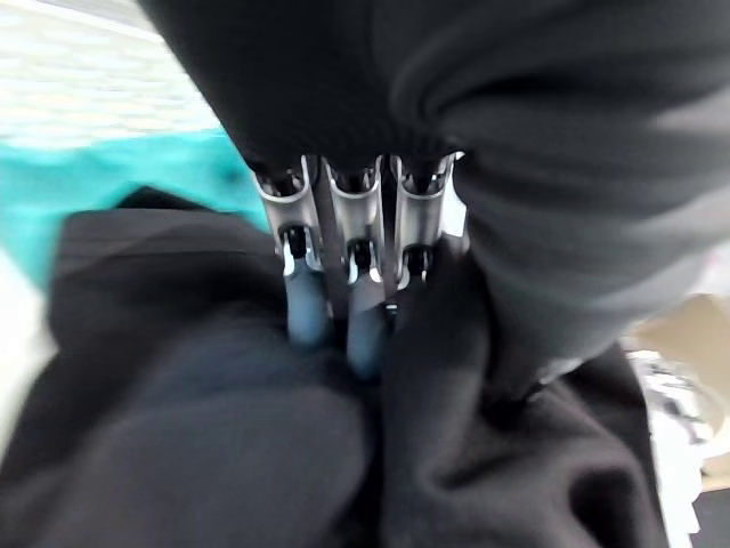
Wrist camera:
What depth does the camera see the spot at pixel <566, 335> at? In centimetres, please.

8.8 centimetres

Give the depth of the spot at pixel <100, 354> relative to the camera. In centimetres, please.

12.5 centimetres

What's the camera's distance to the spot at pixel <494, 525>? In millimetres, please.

80 millimetres

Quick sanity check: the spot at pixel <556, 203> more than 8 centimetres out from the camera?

no

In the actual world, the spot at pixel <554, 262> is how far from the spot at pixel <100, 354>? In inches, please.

5.9 inches

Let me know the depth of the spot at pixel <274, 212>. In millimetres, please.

106 millimetres

